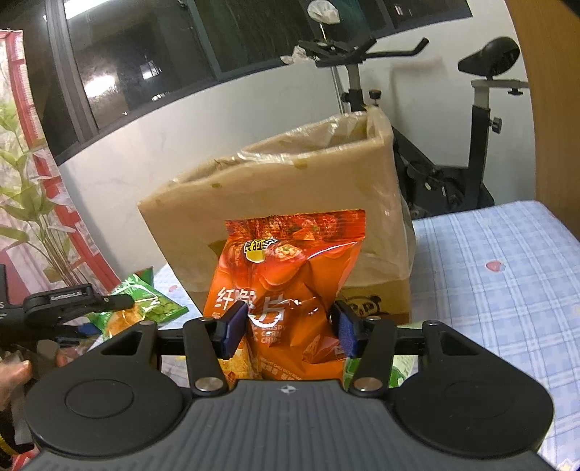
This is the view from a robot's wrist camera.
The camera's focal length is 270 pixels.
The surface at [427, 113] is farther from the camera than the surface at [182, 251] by 720 millimeters.
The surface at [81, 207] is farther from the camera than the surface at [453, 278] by 620 millimeters.
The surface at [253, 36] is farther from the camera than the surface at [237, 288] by 1105 millimeters.
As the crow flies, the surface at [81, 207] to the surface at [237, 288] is 1198 millimeters.
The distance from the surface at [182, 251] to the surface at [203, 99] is 1053 millimeters.
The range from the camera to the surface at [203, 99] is 1083 millimeters.
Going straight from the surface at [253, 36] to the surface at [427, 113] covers 1058 millimeters.
